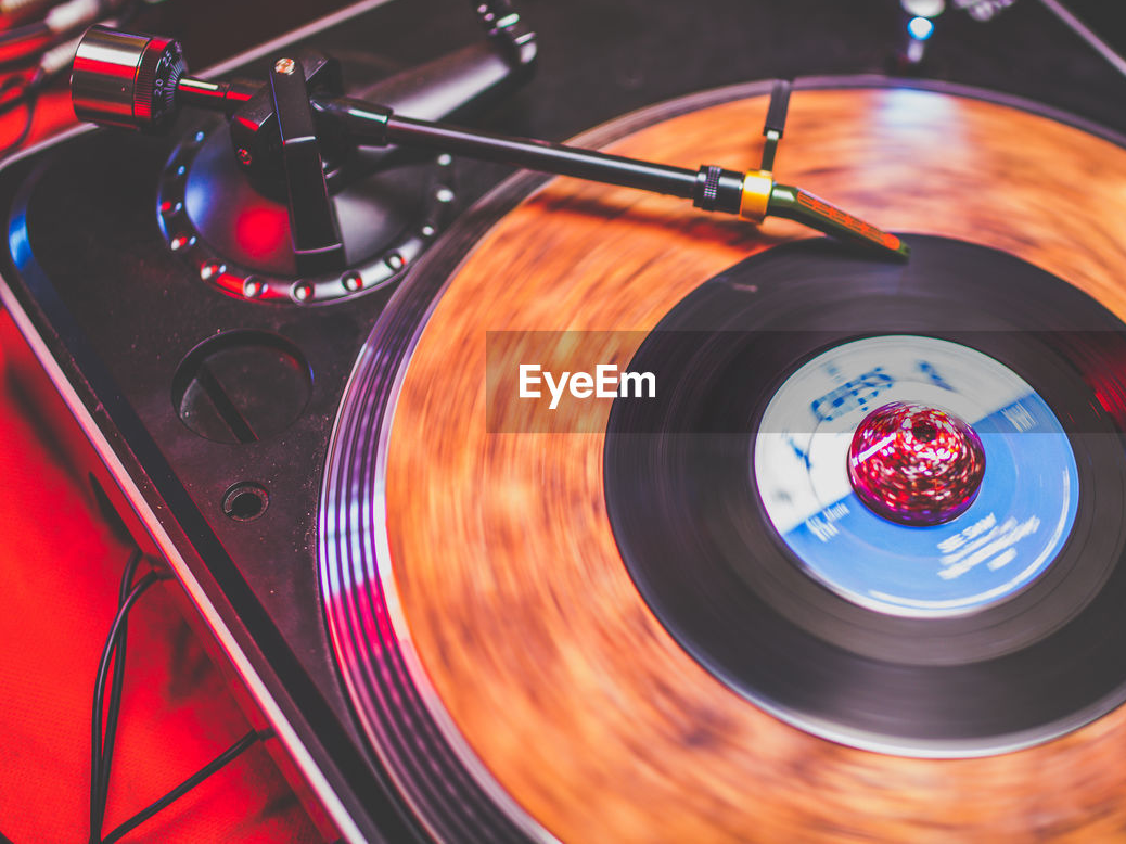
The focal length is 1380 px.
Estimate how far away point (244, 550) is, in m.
0.363
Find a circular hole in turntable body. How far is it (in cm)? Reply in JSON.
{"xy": [242, 387], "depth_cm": 39.7}
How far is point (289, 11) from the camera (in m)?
0.504
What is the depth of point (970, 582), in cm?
37.4
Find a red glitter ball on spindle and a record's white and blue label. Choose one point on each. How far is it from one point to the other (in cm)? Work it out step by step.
Red glitter ball on spindle: at (916, 463), depth ≈ 37.8 cm
Record's white and blue label: at (888, 547), depth ≈ 38.0 cm
Offset in the image plane ≈ 2.4 cm
Depth offset = 38.0 − 37.8 = 0.2 cm
Straight-line distance = √(offset in the image plane² + depth offset²) = √(2.4² + 0.2²) = 2.4 cm
